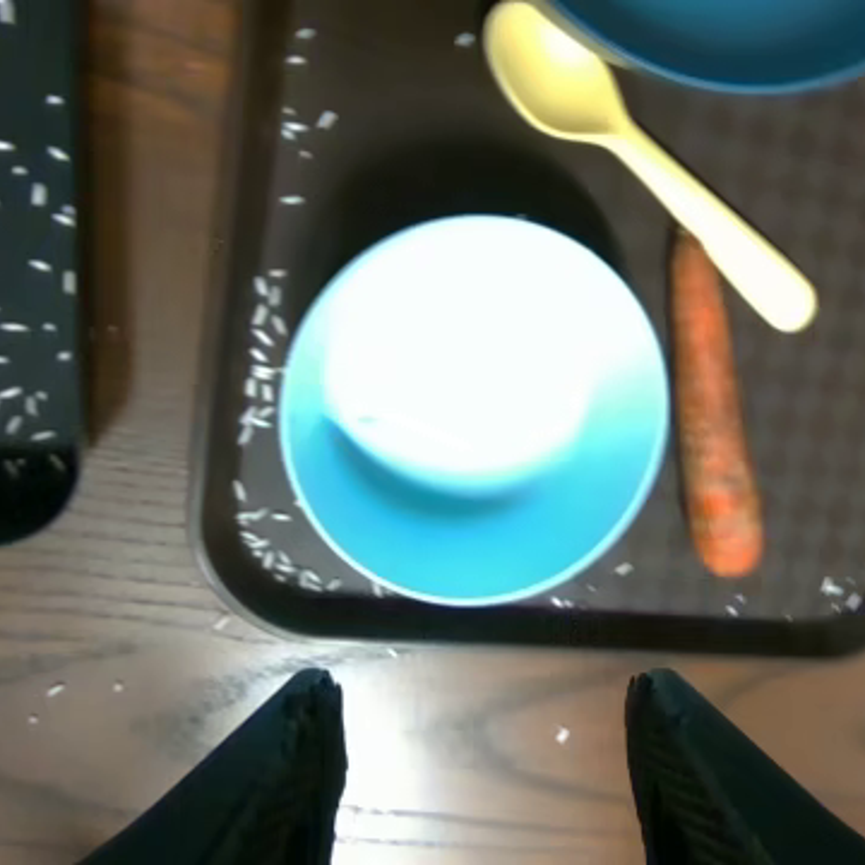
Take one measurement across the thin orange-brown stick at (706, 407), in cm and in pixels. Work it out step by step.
Real size ≈ 12.8 cm
Edges: (677, 234), (735, 575)
Size in pixels = √((735 − 677)² + (575 − 234)²) = 346 px
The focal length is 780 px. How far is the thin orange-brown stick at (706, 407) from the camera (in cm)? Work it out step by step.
Depth = focal length × real size ÷ size in pixels = 780 × 12.8 ÷ 346 = 28.9 cm
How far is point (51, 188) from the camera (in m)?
0.242
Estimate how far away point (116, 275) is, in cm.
25.3
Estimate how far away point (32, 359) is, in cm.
25.0
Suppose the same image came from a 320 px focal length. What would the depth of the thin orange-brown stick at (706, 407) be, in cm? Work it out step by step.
Depth = focal length × real size ÷ size in pixels = 320 × 12.8 ÷ 346 = 11.8 cm
